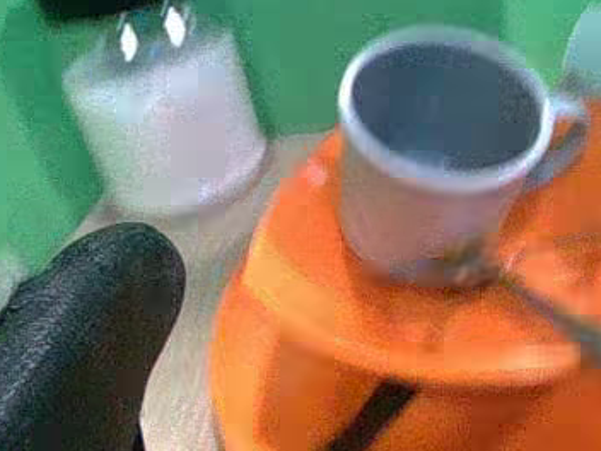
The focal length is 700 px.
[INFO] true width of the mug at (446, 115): 103mm
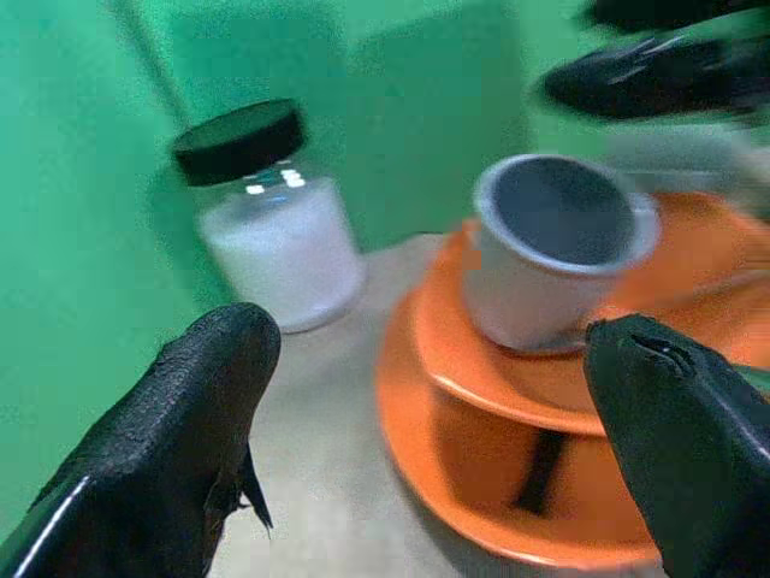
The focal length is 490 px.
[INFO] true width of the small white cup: 73mm
